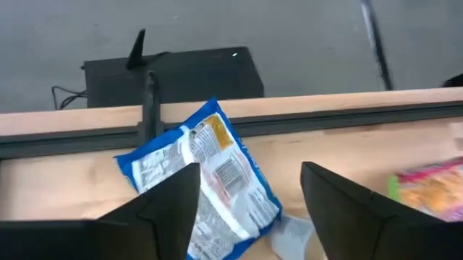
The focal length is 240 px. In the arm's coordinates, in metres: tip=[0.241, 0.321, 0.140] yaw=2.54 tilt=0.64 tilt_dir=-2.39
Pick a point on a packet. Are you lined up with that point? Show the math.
Packet: pixel (239, 204)
Where the gripper would land, going straight down: (223, 186)
Gap right in the picture ≈ 0.019 m
Gap up in the picture ≈ -0.019 m
Picture right, in the arm's axes = (cos(yaw), sin(yaw)) = (cos(2.54), sin(2.54)) = (-0.824, 0.566)
Picture up, in the arm's axes = (-sin(yaw), cos(yaw)) = (-0.566, -0.824)
Move = gap right × picture right + gap up × picture up = 0.019 × (-0.824, 0.566) + (-0.019) × (-0.566, -0.824) = (-0.005, 0.026) m
Target = tip + move = (0.241, 0.321) + (-0.005, 0.026) = (0.236, 0.347) m
Distance to move = √((-0.005)² + 0.026²) = 0.026 m
Lined up (within 0.02 m)? 0.026 ≥ 0.02, so no
